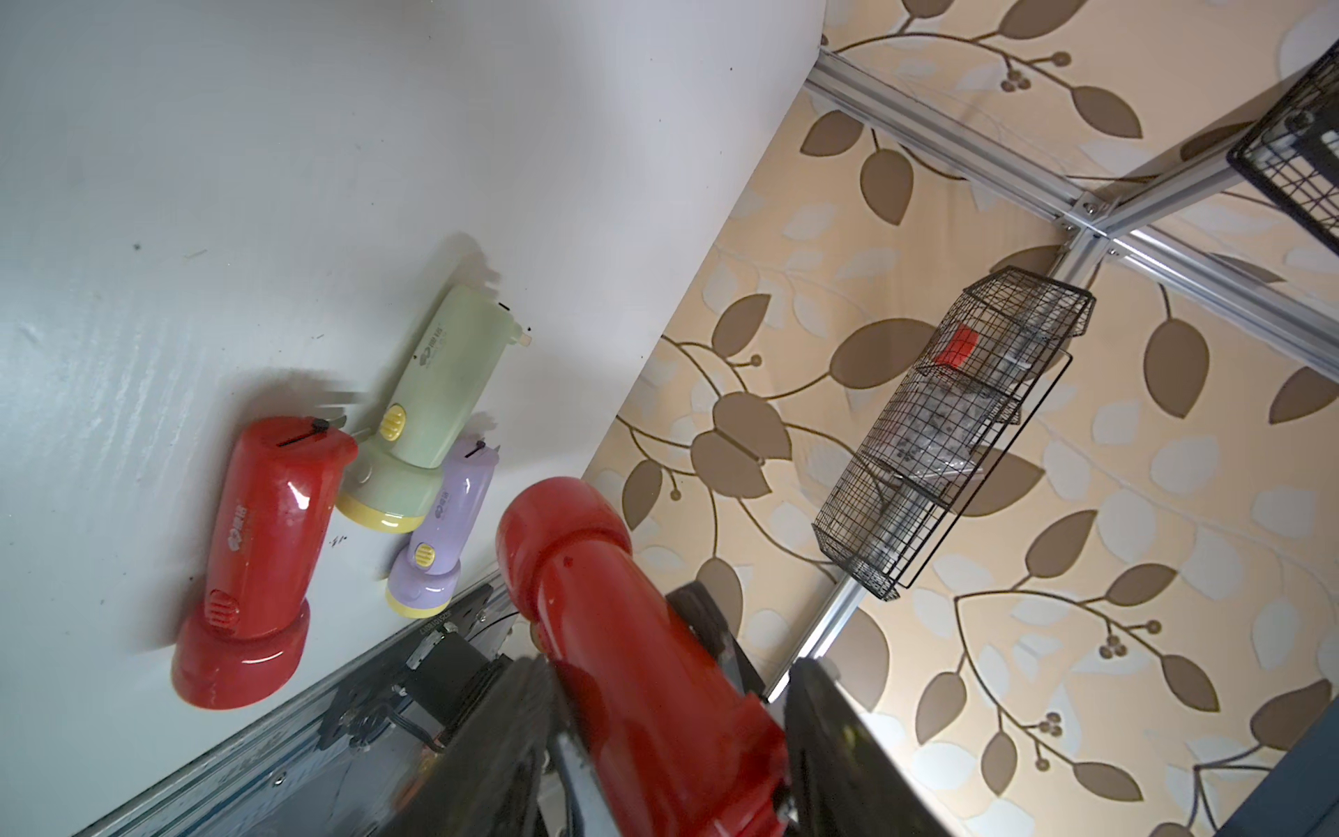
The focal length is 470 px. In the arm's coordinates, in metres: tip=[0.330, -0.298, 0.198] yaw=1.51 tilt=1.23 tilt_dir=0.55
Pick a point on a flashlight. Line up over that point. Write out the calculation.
Flashlight: at (617, 636)
Where the gripper would land: (52, 248)
Offset right in the picture ~ -0.003 m
Offset up in the picture ~ -0.026 m
Picture right, in the arm's axes = (cos(yaw), sin(yaw)) = (cos(1.51), sin(1.51)) = (0.061, 0.998)
Picture up, in the arm's axes = (-sin(yaw), cos(yaw)) = (-0.998, 0.061)
Move = offset right * picture right + offset up * picture up = -0.003 * (0.061, 0.998) + (-0.026) * (-0.998, 0.061) = (0.026, -0.005) m
New position = tip + move = (0.330, -0.298) + (0.026, -0.005) = (0.356, -0.303) m
Length of the move = sqrt(0.026**2 + (-0.005)**2) = 0.026 m
Lined up before the move (within 0.02 m)? 0.026 >= 0.02, so no
